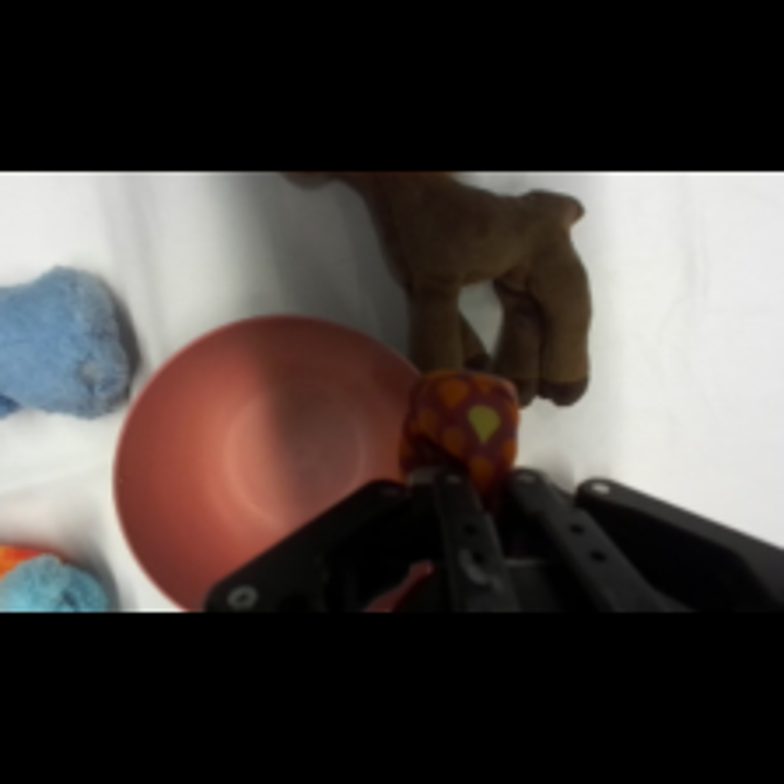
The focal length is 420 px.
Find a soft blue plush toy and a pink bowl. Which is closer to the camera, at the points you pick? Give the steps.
Soft blue plush toy: at (61, 348), depth ~ 20.9 cm
Pink bowl: at (257, 428), depth ~ 26.8 cm
Compare the depths: 20.9 < 26.8
Closer to the camera: soft blue plush toy
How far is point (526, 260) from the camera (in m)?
0.227
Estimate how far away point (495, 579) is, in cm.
7.5
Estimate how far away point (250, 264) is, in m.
0.257
